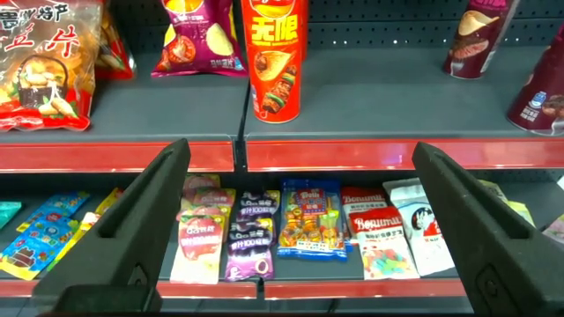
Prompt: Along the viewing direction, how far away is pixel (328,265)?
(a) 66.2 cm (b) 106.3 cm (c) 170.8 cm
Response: a

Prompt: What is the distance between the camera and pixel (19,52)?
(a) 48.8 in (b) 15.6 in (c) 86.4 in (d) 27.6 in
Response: b

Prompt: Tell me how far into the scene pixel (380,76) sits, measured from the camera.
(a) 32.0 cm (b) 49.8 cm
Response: b

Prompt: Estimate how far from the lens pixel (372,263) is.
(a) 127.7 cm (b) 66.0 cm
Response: b

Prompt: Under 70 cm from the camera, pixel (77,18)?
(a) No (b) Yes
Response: b

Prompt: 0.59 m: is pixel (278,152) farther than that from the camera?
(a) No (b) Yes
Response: a

